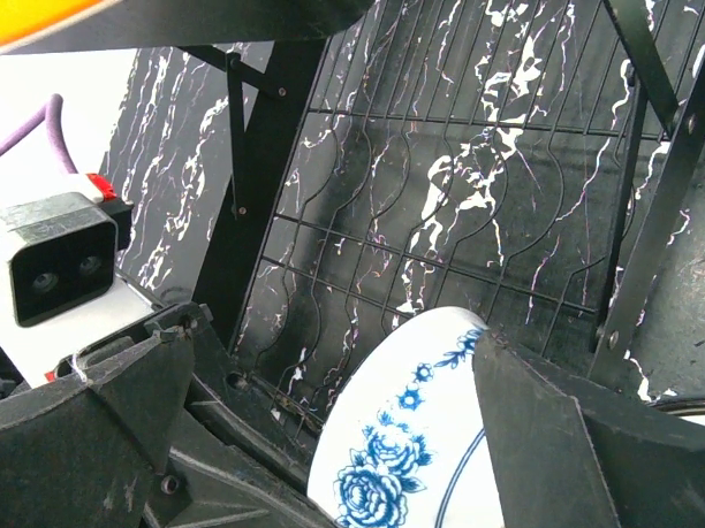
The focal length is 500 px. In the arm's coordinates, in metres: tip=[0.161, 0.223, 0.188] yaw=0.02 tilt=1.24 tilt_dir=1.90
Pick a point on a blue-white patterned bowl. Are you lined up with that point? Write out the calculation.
Blue-white patterned bowl: pixel (400, 482)
Going straight down, the gripper lands at: (399, 350)
Offset right in the image ≈ 0.000 m
Offset up in the image ≈ -0.043 m
Image right, in the arm's axes = (cos(yaw), sin(yaw)) = (cos(0.02), sin(0.02)) = (1.000, 0.020)
Image up, in the arm's axes = (-sin(yaw), cos(yaw)) = (-0.020, 1.000)
Move = offset right × image right + offset up × image up = 0.000 × (1.000, 0.020) + (-0.043) × (-0.020, 1.000) = (0.001, -0.043) m
Target = tip + move = (0.161, 0.223) + (0.001, -0.043) = (0.162, 0.180) m
Length of the move = √(0.001² + (-0.043)²) = 0.043 m
Lined up (within 0.02 m)? 0.043 ≥ 0.02, so no
